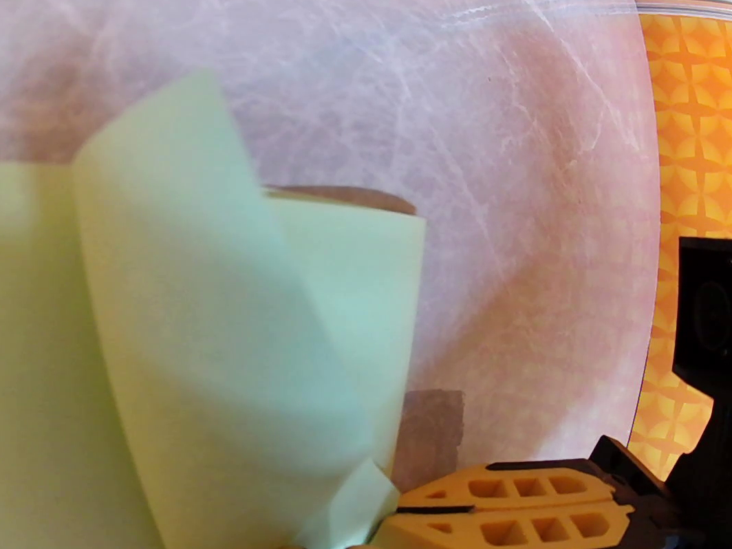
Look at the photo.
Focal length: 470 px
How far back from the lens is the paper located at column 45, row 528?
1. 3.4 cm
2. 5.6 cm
2.
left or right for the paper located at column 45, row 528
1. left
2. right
1.
